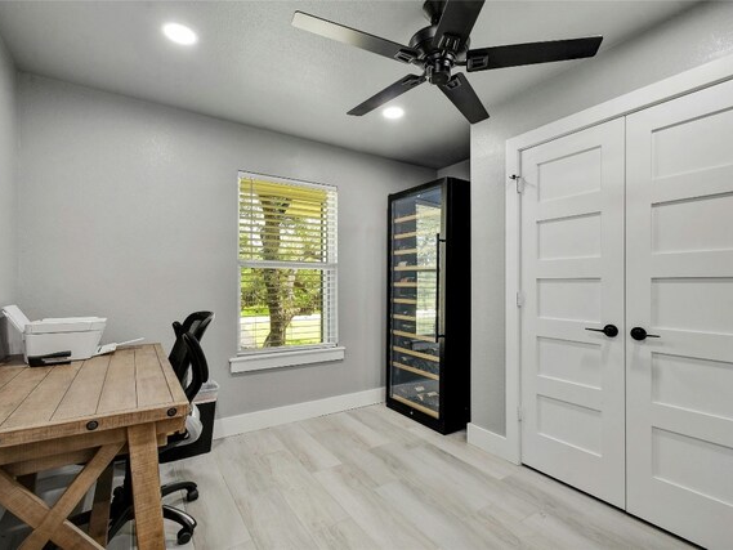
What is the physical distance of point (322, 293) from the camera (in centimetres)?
357

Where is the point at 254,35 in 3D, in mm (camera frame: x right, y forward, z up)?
(-584, 2006, 1259)

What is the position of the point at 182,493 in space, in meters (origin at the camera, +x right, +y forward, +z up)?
(-1.06, 2.23, -1.27)

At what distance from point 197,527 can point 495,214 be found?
2.58 m

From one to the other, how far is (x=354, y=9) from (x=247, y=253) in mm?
1992

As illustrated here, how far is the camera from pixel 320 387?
3.49 meters

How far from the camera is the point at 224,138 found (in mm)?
3077

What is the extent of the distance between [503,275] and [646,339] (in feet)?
3.09

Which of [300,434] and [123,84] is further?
[300,434]

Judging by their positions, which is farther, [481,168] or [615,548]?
[481,168]

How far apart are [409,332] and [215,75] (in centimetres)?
254

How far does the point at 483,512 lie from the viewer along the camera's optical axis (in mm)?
1986

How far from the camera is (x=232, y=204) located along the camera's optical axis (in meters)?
3.11

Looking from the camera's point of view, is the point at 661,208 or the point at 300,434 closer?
the point at 661,208

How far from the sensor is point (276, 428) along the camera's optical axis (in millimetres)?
3177

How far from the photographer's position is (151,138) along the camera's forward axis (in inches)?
110

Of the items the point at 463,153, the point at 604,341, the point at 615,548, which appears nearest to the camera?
the point at 615,548

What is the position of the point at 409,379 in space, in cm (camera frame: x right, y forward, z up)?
(42, 367, -102)

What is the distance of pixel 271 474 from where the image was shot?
7.99 feet

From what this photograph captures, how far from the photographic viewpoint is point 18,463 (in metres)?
1.29

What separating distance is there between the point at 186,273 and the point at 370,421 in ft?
6.37

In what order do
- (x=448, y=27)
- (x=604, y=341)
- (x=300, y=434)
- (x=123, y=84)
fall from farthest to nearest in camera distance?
(x=300, y=434) > (x=123, y=84) > (x=604, y=341) > (x=448, y=27)

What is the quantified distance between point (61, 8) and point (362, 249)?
2.56 meters
